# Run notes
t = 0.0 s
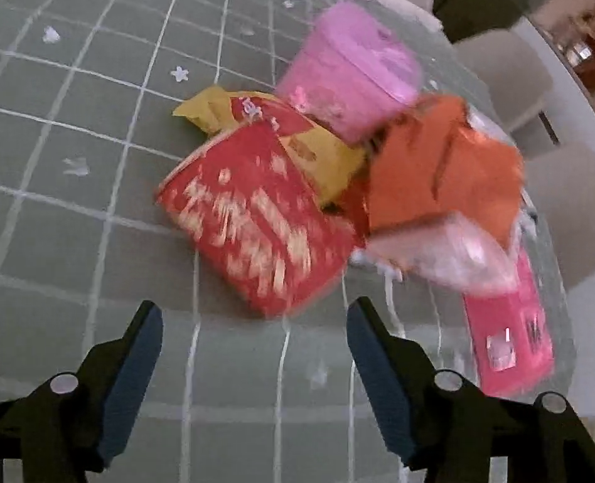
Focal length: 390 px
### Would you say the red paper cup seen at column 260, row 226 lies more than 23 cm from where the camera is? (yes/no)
no

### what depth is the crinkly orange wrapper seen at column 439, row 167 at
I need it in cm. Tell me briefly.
I'd say 26.2 cm.

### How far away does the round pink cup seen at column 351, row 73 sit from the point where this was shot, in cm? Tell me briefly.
Roughly 22.5 cm from the viewpoint.

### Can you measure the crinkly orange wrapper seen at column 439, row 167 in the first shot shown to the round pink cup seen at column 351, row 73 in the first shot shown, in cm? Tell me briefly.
Straight line: 9.3 cm.

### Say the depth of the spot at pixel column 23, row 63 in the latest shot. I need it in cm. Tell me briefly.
About 17.8 cm from the camera.

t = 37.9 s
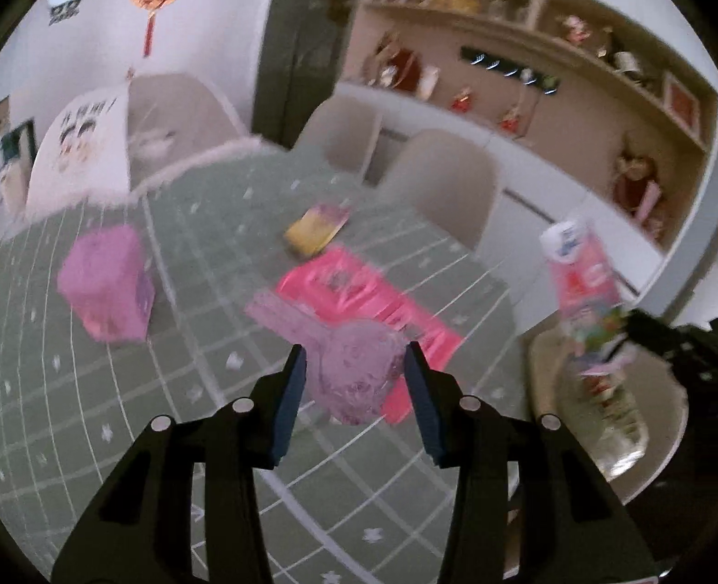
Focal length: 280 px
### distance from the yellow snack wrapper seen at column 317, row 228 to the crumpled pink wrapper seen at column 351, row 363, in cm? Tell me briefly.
Just about 28.3 cm.

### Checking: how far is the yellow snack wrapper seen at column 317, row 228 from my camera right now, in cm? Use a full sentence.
The yellow snack wrapper seen at column 317, row 228 sits about 37.3 cm away.

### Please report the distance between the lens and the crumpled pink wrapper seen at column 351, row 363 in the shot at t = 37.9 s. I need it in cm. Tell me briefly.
The depth is 12.1 cm.

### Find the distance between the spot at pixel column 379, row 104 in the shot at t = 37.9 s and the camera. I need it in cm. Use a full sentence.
The camera is 107.3 cm from the spot at pixel column 379, row 104 in the shot at t = 37.9 s.

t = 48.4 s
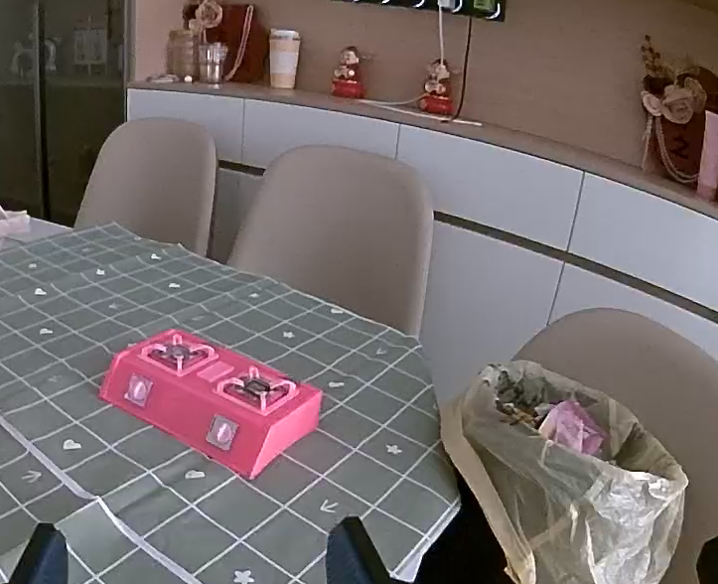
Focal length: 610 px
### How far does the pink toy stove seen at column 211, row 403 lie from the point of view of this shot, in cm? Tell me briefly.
It's 47.6 cm away.

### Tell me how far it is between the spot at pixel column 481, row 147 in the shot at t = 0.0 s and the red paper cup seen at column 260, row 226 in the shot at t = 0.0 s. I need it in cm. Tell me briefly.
20.9 cm or so.

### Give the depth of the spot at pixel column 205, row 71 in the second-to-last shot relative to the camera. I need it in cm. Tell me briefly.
Close to 121.4 cm.

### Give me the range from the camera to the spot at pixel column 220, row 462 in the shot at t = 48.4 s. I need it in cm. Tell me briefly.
Looks like 46.0 cm.

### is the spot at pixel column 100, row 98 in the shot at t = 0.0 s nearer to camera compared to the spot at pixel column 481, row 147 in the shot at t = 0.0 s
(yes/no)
yes

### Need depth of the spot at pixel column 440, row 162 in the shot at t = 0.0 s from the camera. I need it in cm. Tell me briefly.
Somewhere near 26.3 cm.

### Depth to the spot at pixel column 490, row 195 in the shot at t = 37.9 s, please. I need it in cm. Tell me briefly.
80.4 cm or so.

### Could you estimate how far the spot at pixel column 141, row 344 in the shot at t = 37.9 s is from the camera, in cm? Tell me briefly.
About 21.2 cm from the camera.

